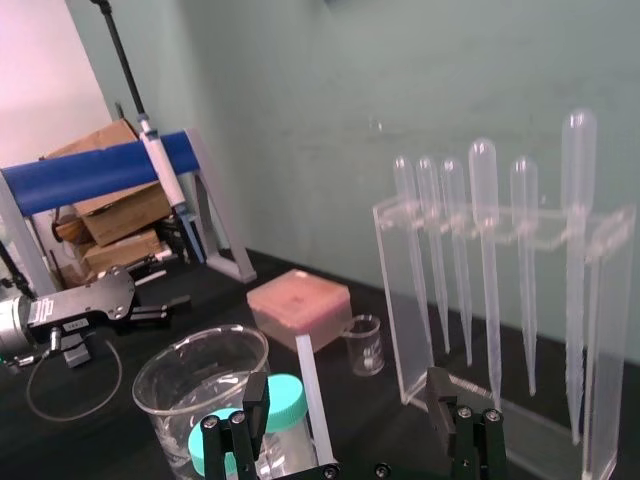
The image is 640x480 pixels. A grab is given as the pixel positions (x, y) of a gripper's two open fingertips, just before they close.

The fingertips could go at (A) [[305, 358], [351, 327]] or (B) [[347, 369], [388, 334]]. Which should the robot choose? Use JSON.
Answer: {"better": "B", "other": "misses"}

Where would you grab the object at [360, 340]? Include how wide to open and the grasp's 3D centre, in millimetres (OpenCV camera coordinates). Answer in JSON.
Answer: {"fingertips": [[336, 355], [393, 345]], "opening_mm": 62, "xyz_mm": [44, 110, 418]}

